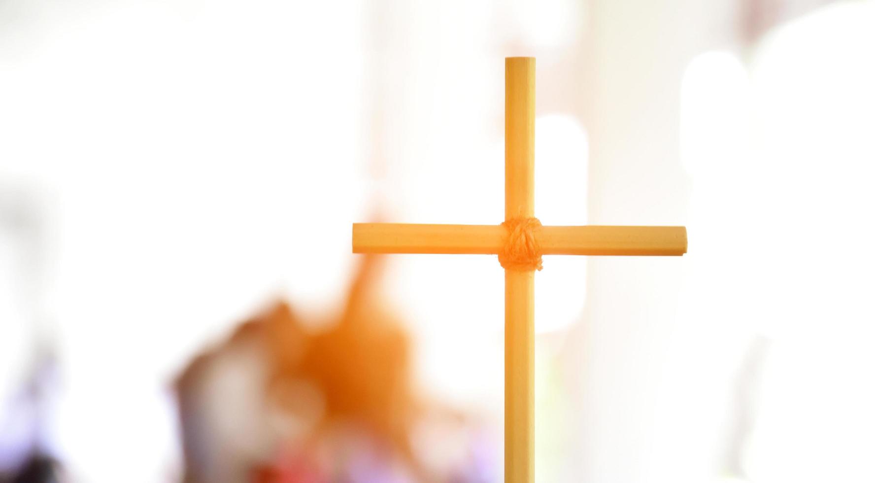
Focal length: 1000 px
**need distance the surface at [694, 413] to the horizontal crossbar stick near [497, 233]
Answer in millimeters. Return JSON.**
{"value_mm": 143}

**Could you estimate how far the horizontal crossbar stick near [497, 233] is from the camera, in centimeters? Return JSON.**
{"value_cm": 36.0}

